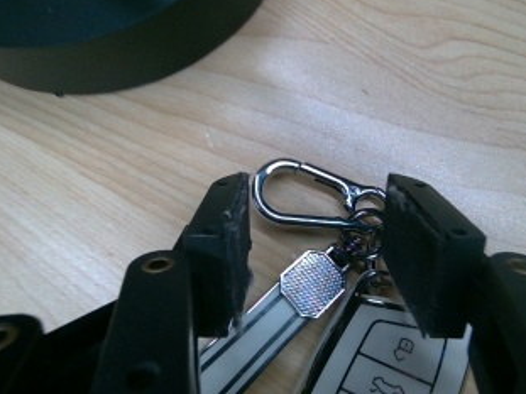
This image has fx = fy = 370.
Give me the width of the hexagonal tag near column 312, row 283, please. -> 0.7 inches
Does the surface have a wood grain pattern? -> Yes, the surface has a light wood grain pattern.
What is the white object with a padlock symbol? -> A car key fob
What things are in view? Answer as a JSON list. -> ["silver carabiner clip", "white key fob", "striped strap keychain", "dark round object", "wooden surface", "black gripper fingers"]
